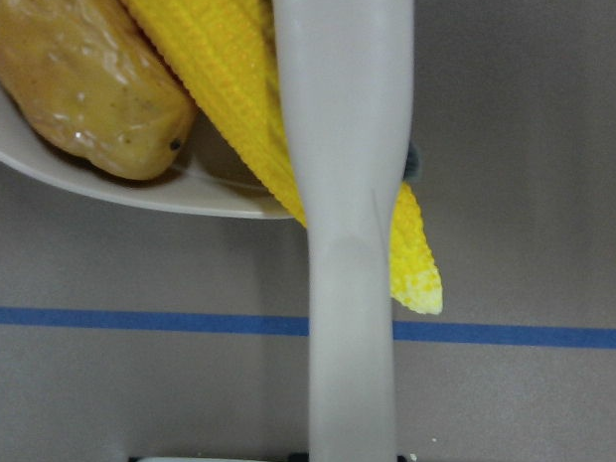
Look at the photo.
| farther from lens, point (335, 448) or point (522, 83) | point (522, 83) |
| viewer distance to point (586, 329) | 8.4 in |
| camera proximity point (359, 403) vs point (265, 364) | point (359, 403) |
